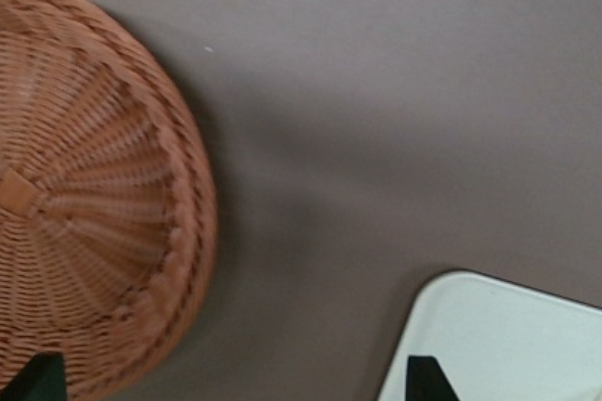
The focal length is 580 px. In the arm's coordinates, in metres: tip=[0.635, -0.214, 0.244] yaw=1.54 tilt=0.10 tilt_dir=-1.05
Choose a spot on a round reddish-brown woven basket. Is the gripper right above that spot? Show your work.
Round reddish-brown woven basket: at (9, 202)
Where the gripper would land: (293, 177)
Error right in the picture ≈ -0.200 m
Error up in the picture ≈ -0.017 m
Picture right, in the arm's axes = (cos(yaw), sin(yaw)) = (cos(1.54), sin(1.54)) = (0.031, 1.000)
Picture up, in the arm's axes = (-sin(yaw), cos(yaw)) = (-1.000, 0.031)
Move = error right × picture right + error up × picture up = -0.200 × (0.031, 1.000) + (-0.017) × (-1.000, 0.031) = (0.011, -0.201) m
New position = tip + move = (0.635, -0.214) + (0.011, -0.201) = (0.646, -0.415) m
Length of the move = √(0.011² + (-0.201)²) = 0.201 m
Lined up (within 0.02 m)? 0.201 ≥ 0.02, so no
